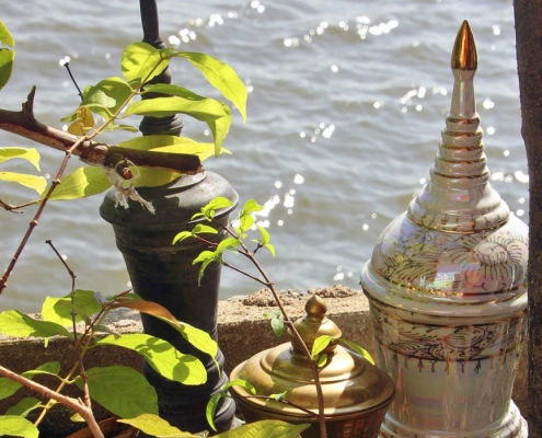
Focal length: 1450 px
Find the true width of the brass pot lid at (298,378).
~8.8 cm
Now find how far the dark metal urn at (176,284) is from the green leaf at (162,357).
~17.2 cm
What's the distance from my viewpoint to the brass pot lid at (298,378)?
~80.7 cm
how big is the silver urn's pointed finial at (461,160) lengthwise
~12.2 cm
